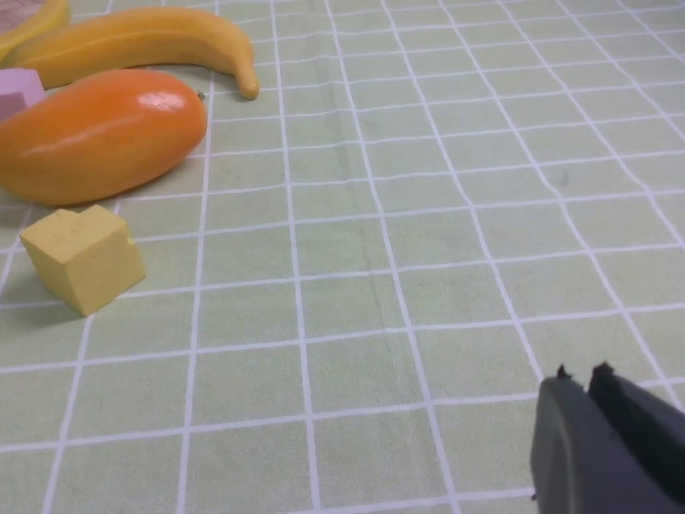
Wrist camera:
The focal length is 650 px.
Checking: how far is pixel [113, 178] from my camera right now? Reply in plain English. -> Somewhere near 354 mm.
pixel [217, 51] or pixel [242, 437] nearer to camera
Reply in plain English. -> Pixel [242, 437] is the nearer one.
From this vantage point, how far off is pixel [579, 150]? Reply in plain English. -> Looks like 393 mm.
How far off is pixel [288, 158] from whoever took this picture? Reply in plain English. -> Estimated at 396 mm.
How far is pixel [361, 122] from where the picture was taken? Reply in plain English. -> About 426 mm.
Please report the distance between the lens and pixel [489, 153]. Reply in plain English. -> The depth is 394 mm.
